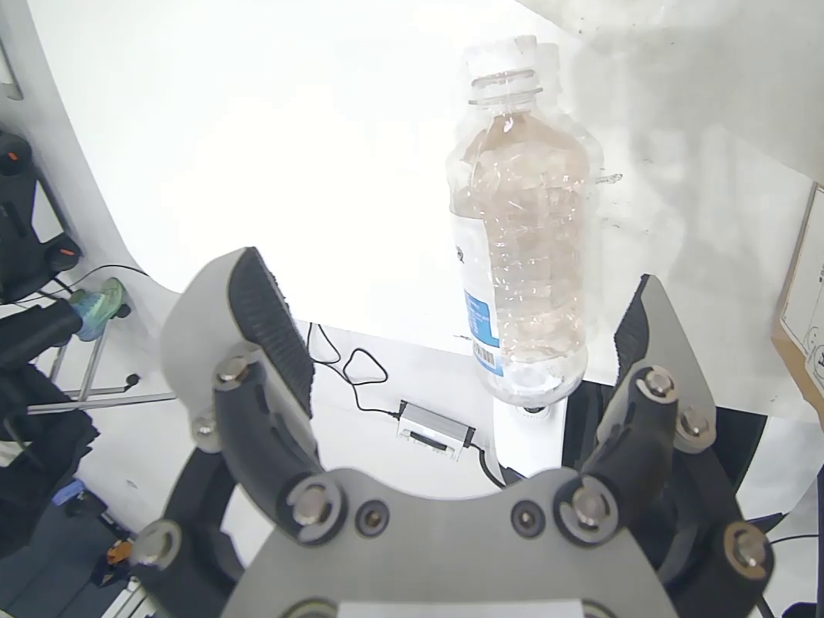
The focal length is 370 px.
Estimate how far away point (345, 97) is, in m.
0.213
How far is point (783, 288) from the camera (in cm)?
19.4
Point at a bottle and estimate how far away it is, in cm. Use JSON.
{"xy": [520, 170], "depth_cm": 15.3}
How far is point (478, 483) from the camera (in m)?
1.423
